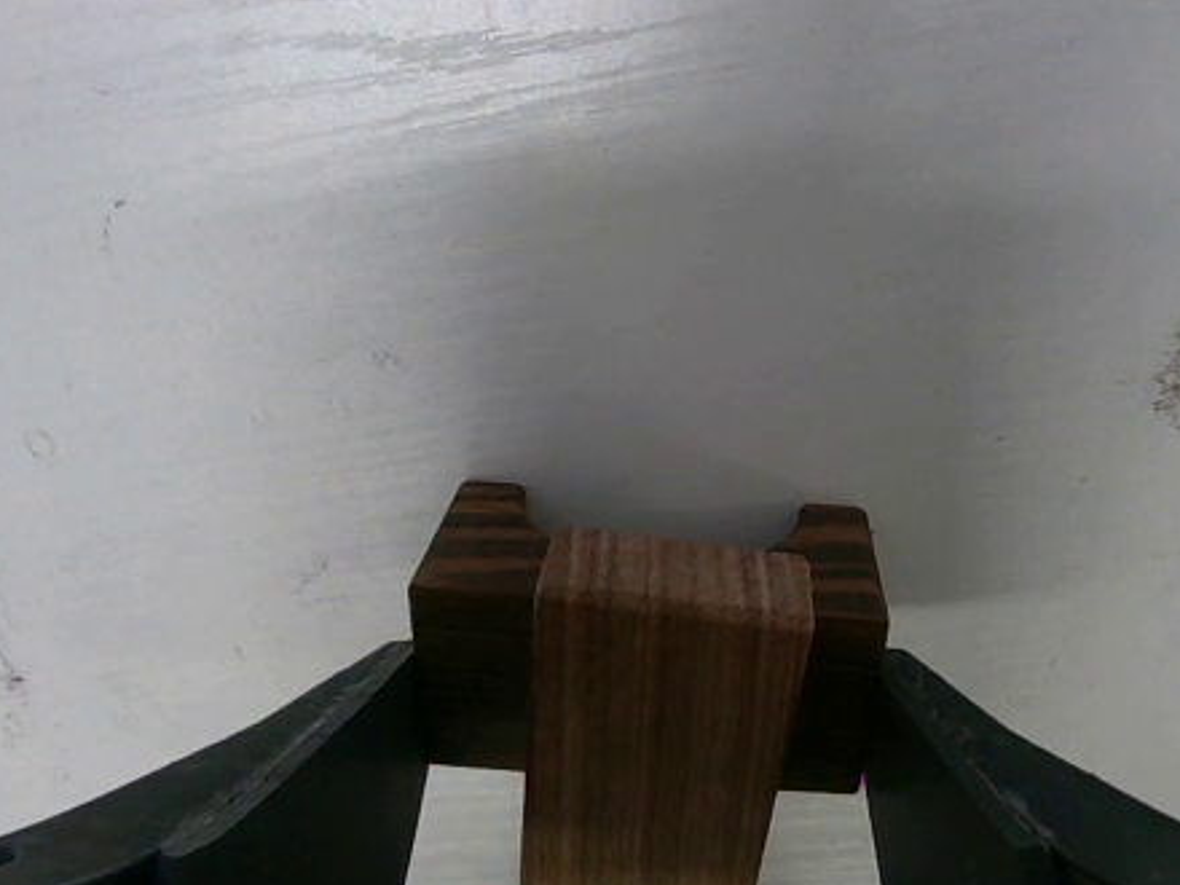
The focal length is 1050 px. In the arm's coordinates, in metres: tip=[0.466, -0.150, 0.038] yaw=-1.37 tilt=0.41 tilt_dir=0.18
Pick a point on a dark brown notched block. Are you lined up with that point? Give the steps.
Dark brown notched block: at (473, 588)
Where the gripper would land: (648, 669)
Error right in the picture ≈ -0.021 m
Error up in the picture ≈ 0.019 m
Picture right, in the arm's axes = (cos(yaw), sin(yaw)) = (cos(-1.37), sin(-1.37)) = (0.199, -0.980)
Picture up, in the arm's axes = (-sin(yaw), cos(yaw)) = (0.980, 0.199)
Move = error right * picture right + error up * picture up = -0.021 * (0.199, -0.980) + 0.019 * (0.980, 0.199) = (0.014, 0.024) m
Target = tip + move = (0.466, -0.150) + (0.014, 0.024) = (0.480, -0.126) m
Distance to move = sqrt(0.014^2 + 0.024^2) = 0.028 m
Lined up (within 0.02 m)? 0.028 >= 0.02, so no
